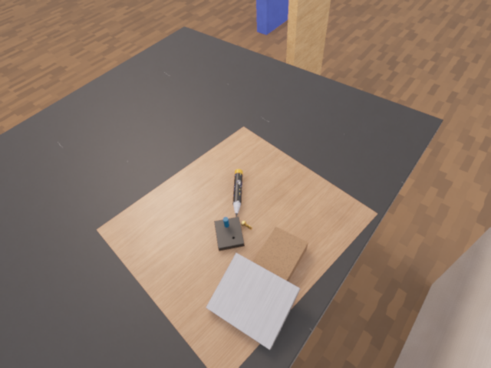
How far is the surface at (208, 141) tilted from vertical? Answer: 90 degrees.
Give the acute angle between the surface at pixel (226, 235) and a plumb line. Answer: 90 degrees.
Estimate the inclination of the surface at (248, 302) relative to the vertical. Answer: 71 degrees.
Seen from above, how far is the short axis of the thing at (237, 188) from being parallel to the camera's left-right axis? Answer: 6 degrees.
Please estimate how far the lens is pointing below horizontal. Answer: 51 degrees.
